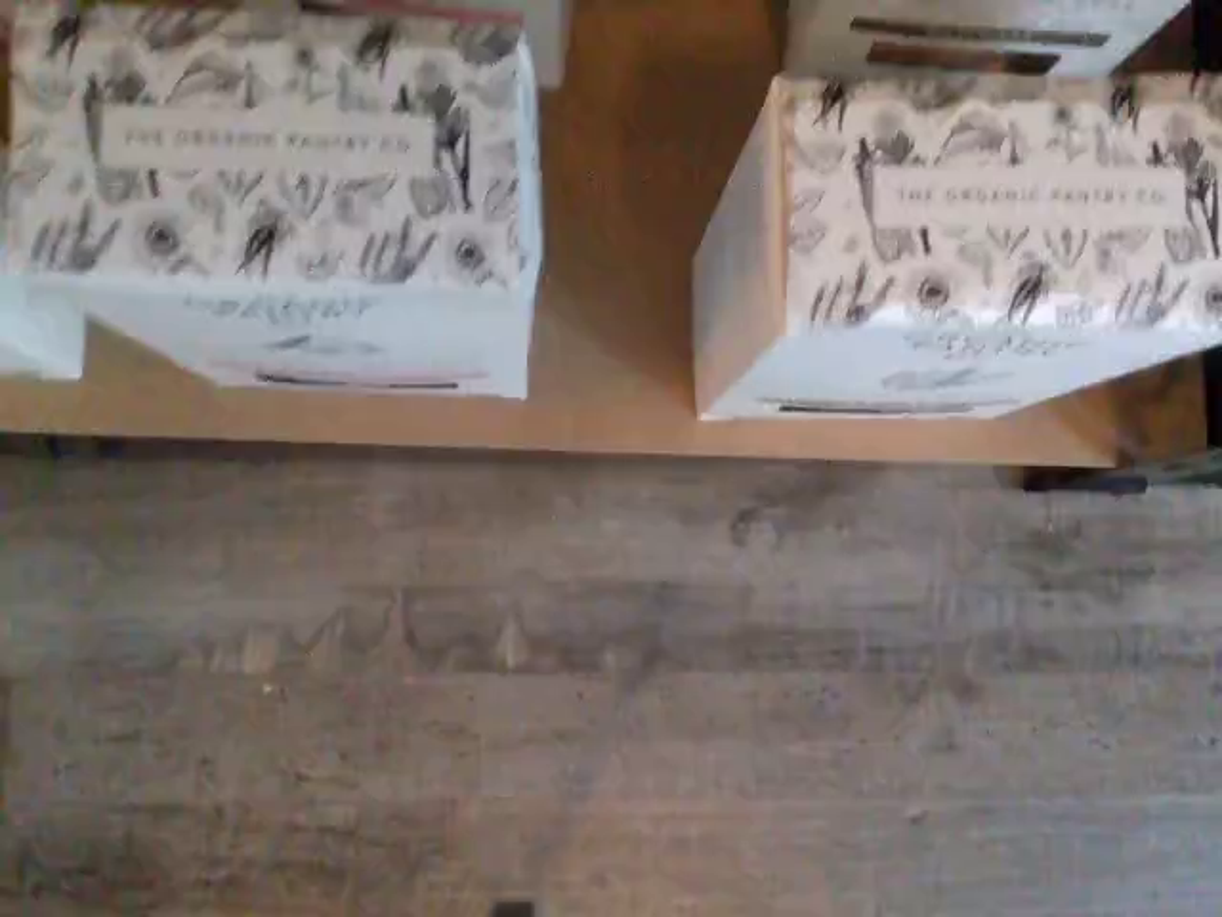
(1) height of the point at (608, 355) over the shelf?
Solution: 0 mm.
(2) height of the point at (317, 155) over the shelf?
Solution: 186 mm.
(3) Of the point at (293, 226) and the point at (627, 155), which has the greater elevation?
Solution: The point at (293, 226).
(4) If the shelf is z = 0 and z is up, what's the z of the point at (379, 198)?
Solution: 186 mm.
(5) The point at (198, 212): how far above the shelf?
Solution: 184 mm.
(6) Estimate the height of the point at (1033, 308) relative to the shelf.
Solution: 186 mm.
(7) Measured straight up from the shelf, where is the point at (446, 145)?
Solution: 188 mm.
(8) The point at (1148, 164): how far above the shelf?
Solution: 188 mm.
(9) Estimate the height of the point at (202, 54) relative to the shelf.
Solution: 186 mm.
